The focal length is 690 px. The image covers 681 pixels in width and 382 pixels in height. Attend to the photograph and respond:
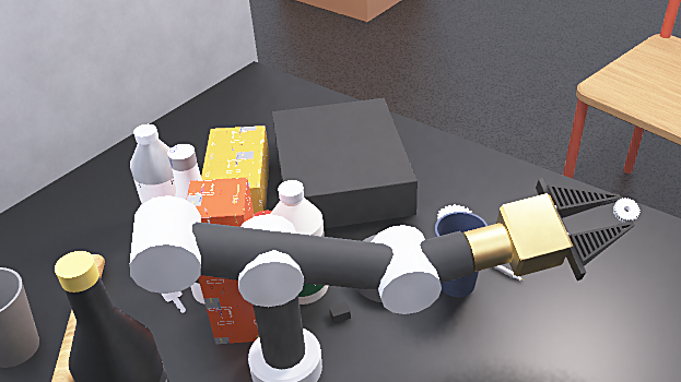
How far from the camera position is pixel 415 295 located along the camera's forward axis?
28.21 inches

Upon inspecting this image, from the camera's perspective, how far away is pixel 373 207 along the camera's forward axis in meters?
1.02

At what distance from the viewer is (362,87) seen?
2.56 meters

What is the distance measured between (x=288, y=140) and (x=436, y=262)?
44.6 centimetres

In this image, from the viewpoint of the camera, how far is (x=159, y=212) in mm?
671

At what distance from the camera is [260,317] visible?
74.6cm

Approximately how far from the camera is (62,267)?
0.56 m

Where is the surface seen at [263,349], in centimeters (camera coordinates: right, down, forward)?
(-8.7, 18.1, 78.8)

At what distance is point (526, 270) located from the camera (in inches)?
29.12

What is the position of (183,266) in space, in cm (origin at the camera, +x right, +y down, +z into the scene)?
(-14.8, 7.2, 65.7)

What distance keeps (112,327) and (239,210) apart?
193 millimetres

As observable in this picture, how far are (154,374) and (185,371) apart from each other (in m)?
0.21

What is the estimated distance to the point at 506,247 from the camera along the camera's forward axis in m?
0.72

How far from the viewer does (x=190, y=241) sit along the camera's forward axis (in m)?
0.66

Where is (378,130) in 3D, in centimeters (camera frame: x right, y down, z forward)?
(6.2, -9.7, 110.2)
